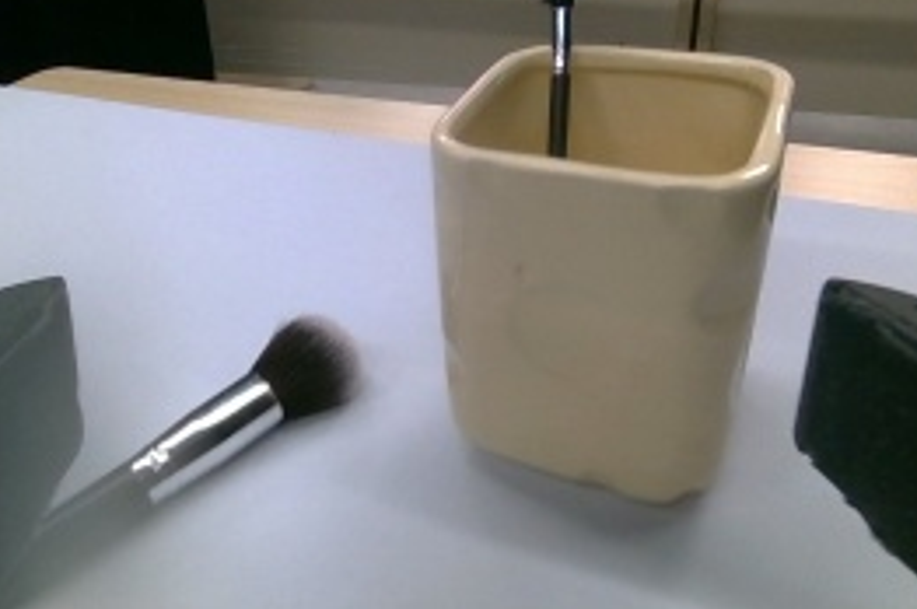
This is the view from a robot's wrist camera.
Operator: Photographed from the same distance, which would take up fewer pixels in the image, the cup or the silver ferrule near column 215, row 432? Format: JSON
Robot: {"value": "the silver ferrule"}
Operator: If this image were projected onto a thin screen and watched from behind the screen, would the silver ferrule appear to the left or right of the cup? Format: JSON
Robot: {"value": "right"}
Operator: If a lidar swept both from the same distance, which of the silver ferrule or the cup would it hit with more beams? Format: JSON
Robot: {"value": "the cup"}
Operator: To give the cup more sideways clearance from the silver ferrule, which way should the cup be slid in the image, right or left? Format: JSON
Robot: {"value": "right"}
